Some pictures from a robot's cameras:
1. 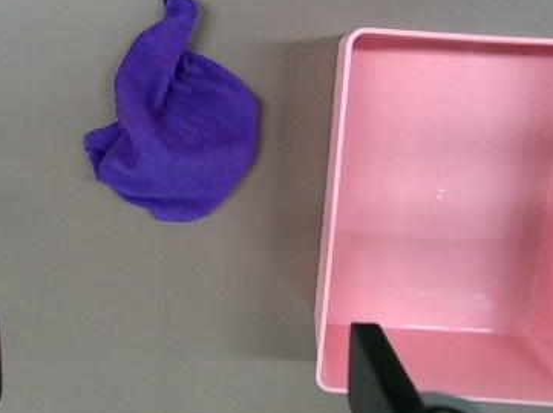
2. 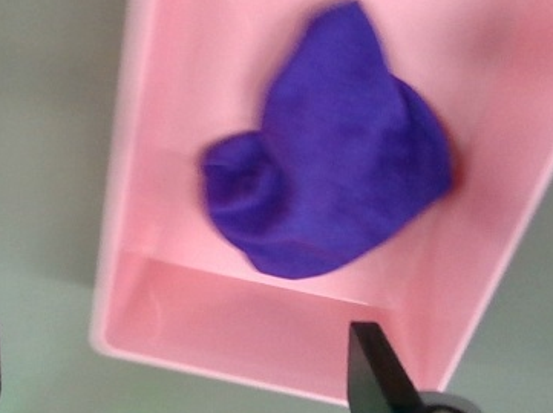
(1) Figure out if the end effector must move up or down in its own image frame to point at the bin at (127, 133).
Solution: Direction: up.
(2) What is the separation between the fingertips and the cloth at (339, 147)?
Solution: 27.5 centimetres.
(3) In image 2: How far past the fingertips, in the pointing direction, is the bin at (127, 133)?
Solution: About 19.3 centimetres.
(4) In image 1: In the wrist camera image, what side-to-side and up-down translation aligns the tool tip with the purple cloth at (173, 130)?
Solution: 2.9 centimetres to the left and 0.1 centimetres up to line up with the purple cloth at (173, 130).
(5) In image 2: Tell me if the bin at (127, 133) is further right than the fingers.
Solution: no
